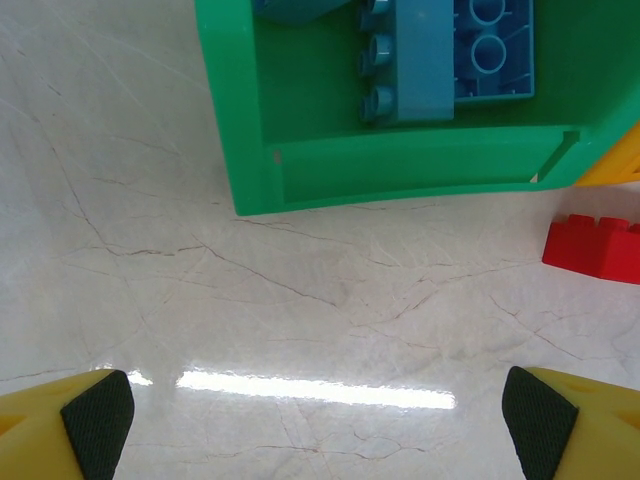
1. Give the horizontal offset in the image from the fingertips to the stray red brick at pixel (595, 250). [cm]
Right: 11.0 cm.
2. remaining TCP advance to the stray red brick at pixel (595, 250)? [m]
Roughly 0.068 m.
